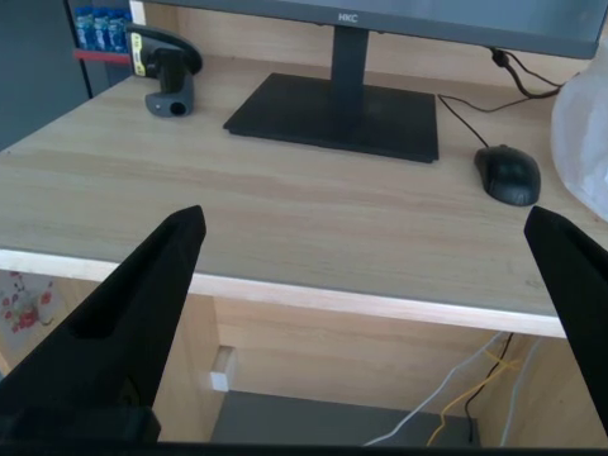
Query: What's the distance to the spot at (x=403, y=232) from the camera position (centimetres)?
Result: 33
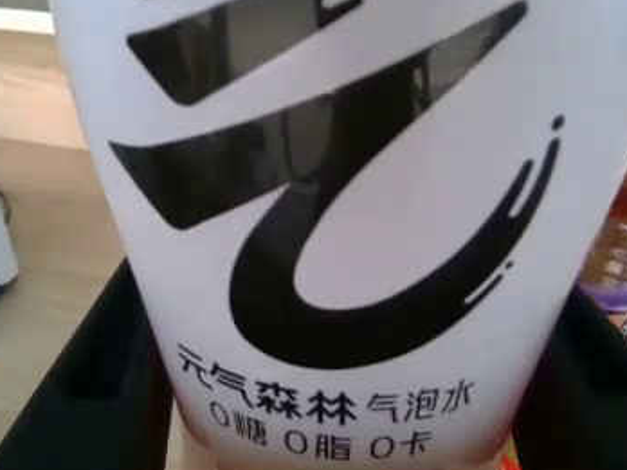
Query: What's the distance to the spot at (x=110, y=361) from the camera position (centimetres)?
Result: 8
